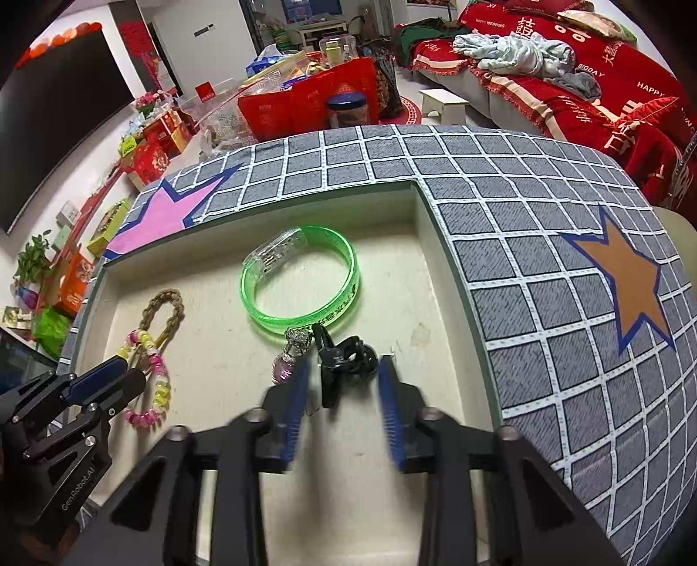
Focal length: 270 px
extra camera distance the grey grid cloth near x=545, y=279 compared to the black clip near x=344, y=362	0.9 inches
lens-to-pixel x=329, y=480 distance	4.3 inches
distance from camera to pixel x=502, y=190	7.4 inches
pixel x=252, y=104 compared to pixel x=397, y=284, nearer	pixel x=397, y=284
